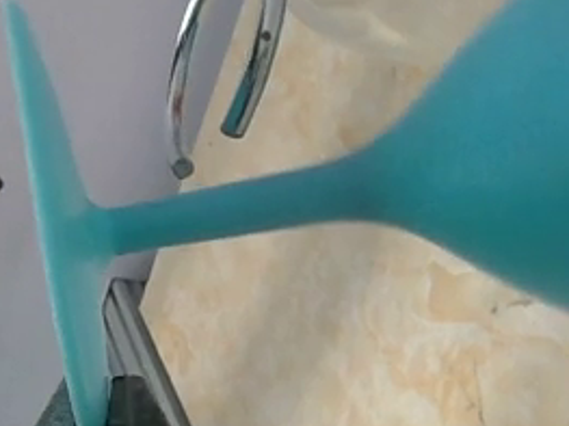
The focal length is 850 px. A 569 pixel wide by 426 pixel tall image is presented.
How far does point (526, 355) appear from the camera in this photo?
391mm

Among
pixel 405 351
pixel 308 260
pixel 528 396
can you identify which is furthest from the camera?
pixel 308 260

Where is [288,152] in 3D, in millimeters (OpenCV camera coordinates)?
(1, -40, 585)

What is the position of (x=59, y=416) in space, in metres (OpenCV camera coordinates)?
(-0.030, 0.027, 0.110)

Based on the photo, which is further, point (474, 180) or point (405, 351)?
point (405, 351)

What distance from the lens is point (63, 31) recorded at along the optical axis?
0.68 metres

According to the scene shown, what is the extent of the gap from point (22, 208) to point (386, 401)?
1.375ft

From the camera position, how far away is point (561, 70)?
0.425 ft

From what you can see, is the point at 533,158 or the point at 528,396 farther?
the point at 528,396

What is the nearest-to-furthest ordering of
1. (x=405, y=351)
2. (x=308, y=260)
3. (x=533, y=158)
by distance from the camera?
(x=533, y=158), (x=405, y=351), (x=308, y=260)

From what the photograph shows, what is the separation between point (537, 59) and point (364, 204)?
1.27 inches

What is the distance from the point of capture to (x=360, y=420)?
481 millimetres

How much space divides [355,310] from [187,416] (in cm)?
22.6

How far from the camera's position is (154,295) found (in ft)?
2.44

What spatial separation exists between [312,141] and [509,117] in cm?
43.0

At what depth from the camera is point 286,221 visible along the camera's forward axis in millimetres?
137

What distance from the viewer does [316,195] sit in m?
0.14

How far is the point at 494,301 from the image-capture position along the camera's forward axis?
0.41m

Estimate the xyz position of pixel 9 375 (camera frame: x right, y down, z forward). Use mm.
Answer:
(-282, 167, 837)

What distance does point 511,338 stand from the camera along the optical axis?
15.73 inches

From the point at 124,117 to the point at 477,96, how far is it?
0.64 meters

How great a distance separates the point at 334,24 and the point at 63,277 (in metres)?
0.22
